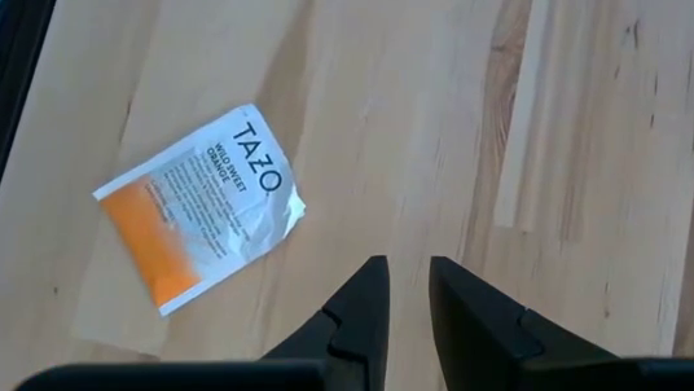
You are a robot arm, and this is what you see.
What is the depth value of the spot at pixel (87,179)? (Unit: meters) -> I'd say 0.199 m.
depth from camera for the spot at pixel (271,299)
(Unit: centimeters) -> It's 18.6 cm away.
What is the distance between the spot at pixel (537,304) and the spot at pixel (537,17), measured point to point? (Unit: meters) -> 0.133 m
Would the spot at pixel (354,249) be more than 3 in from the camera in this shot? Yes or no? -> yes
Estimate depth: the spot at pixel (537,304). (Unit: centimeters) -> 17.7 cm.
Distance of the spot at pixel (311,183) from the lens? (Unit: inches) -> Estimated at 7.5 in.
